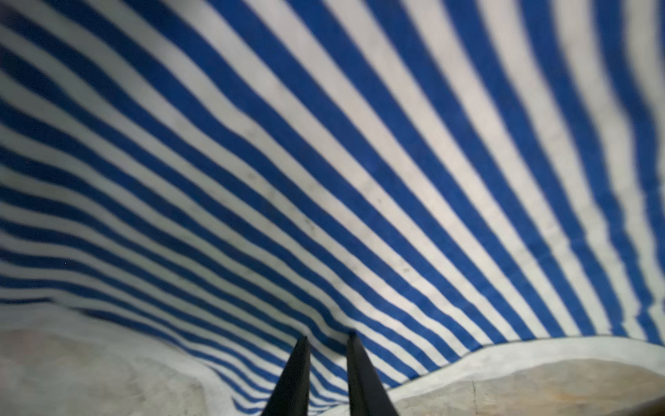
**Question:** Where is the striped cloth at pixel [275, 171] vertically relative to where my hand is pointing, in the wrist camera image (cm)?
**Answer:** Up: 6.8 cm.

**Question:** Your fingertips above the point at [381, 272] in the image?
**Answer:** No.

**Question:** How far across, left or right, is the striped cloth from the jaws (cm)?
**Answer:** Left: 1.4 cm.

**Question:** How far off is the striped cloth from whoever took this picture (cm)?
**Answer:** 6.5 cm.

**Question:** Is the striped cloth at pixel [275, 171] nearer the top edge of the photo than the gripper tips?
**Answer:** Yes.

